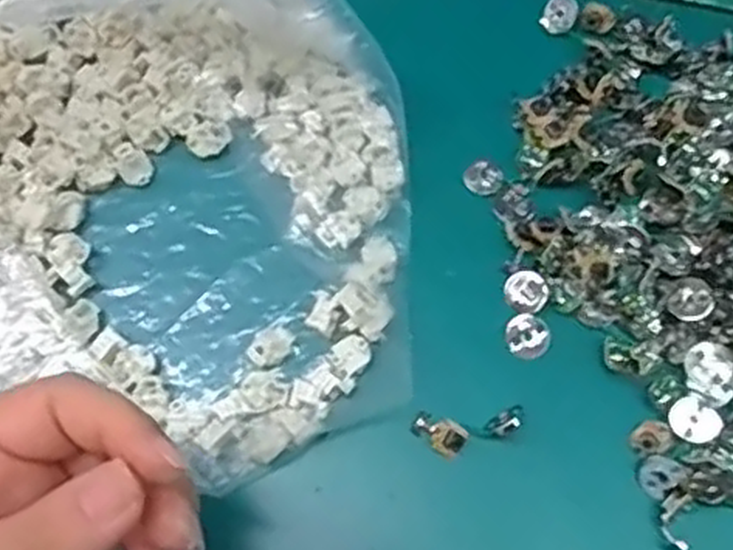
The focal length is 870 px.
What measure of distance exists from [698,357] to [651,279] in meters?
0.03

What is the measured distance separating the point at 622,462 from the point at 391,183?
131mm

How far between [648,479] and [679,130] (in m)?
0.13

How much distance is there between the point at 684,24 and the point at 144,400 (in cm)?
25.8

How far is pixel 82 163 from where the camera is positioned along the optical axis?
13.12 inches

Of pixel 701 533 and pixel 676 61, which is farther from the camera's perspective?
pixel 676 61

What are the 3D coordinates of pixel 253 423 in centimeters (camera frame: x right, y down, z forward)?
(-3.9, 5.2, 30.2)

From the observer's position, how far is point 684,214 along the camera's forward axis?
319mm

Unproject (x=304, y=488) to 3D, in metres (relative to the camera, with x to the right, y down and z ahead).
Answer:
(-0.022, 0.075, 0.305)

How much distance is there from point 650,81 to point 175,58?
19.0 cm

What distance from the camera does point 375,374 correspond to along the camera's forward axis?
30.9 cm

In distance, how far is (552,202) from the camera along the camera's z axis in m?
0.33

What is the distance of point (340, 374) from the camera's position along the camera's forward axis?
30.6 centimetres

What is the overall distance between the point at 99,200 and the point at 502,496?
7.40 inches

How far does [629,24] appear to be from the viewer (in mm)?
354

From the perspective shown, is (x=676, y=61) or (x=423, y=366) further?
(x=676, y=61)

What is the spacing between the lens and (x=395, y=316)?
31.4cm

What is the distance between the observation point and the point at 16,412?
226mm

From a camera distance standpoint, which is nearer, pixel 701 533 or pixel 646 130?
pixel 701 533

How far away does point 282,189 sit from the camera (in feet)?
1.09

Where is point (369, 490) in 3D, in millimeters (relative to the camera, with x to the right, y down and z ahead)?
(1, 76, 306)
